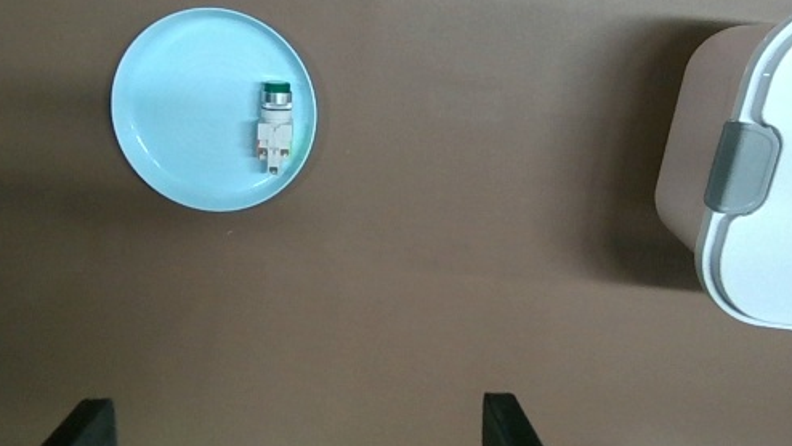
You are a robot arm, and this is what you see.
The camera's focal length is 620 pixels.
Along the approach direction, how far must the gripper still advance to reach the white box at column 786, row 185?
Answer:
About 10.7 inches.
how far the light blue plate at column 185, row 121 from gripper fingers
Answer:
About 17.6 inches.
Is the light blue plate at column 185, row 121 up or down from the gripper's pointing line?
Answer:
Up.
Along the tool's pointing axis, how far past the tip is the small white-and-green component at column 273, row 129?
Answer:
About 15.2 inches.
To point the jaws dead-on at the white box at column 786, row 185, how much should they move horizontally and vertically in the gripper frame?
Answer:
Right by 12.7 inches; up by 1.2 inches.
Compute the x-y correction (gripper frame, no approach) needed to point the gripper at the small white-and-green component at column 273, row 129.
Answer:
Left by 2.0 inches; up by 2.7 inches.
